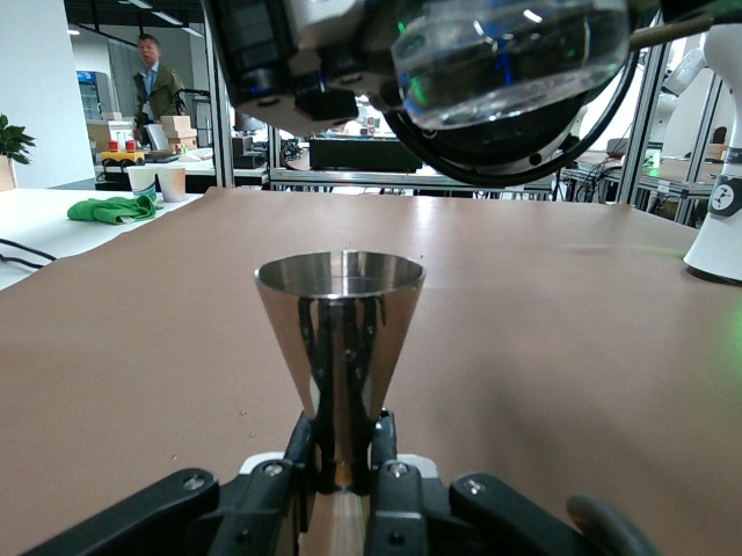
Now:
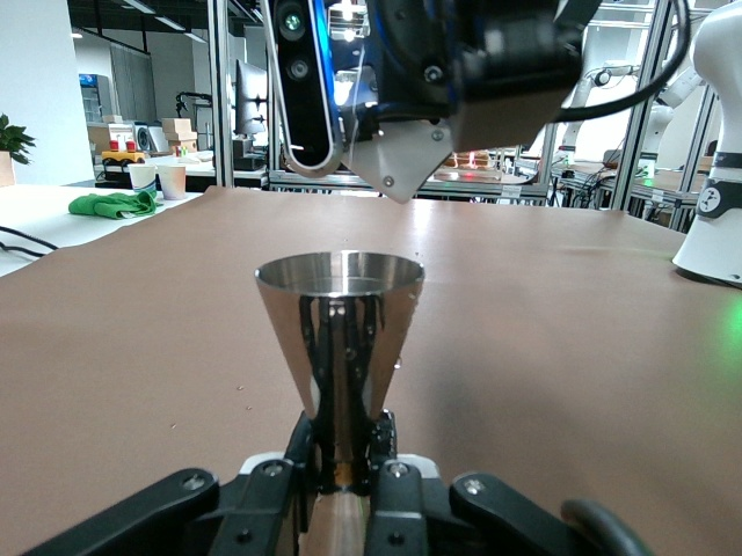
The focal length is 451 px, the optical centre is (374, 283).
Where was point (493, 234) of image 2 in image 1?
[498, 233]
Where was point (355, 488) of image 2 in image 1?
moved
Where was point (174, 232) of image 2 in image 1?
[174, 238]
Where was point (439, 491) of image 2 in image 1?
on the gripper
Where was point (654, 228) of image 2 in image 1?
[662, 223]
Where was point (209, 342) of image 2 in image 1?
[211, 360]
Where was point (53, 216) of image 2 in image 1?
[52, 222]
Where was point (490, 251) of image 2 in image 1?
[496, 252]
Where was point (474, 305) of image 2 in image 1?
[482, 312]
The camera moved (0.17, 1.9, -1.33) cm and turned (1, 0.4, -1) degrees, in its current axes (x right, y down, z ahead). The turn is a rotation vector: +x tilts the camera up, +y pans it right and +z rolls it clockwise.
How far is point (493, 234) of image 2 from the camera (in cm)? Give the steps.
Match in image 1: (498, 233)
Lens distortion: small
Without the rotation = (498, 233) rotated by (-1, -0.4, 1) degrees = (495, 243)
Disparity in y = 243 − 234 = 9 px, too small to triangulate
Depth by eye ≈ 93.1 cm
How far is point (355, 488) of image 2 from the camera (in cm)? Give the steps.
Match in image 1: it moved, so can't triangulate
Depth by eye ≈ 13.2 cm
